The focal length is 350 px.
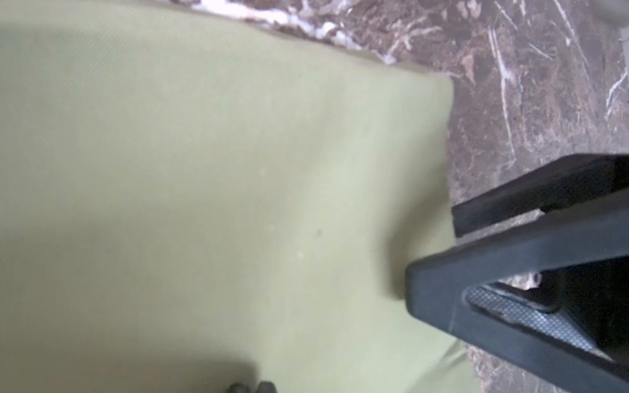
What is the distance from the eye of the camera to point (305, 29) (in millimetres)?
129

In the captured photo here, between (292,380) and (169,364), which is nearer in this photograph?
(169,364)

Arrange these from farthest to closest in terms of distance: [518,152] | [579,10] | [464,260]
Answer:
[579,10]
[518,152]
[464,260]

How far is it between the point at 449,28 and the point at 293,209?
148 mm

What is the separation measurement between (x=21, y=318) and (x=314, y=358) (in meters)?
0.077

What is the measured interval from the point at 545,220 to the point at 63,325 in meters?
0.122

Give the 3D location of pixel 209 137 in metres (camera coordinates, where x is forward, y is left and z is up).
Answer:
(0.087, 0.028, 0.014)

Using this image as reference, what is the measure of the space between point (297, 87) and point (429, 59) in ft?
0.332

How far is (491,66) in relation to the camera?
22.5cm

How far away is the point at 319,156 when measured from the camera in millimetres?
107

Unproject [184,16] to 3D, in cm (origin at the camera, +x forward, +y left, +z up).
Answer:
(8.7, 3.4, 4.4)

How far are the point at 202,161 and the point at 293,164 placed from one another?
0.027 metres

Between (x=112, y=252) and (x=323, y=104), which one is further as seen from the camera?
(x=323, y=104)

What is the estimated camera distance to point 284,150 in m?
0.100

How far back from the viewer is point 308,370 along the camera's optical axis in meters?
0.104

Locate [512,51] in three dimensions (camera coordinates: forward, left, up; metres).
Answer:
(0.247, -0.120, 0.084)

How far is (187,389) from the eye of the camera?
3.19 inches

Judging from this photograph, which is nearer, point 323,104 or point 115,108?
point 115,108

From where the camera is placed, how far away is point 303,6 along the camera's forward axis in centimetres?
12.9

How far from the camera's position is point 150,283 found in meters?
0.075

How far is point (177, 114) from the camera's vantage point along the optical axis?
3.23 inches

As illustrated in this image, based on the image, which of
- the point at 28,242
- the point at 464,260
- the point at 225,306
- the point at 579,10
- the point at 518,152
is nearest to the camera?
the point at 28,242

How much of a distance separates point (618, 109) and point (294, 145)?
42.1 centimetres
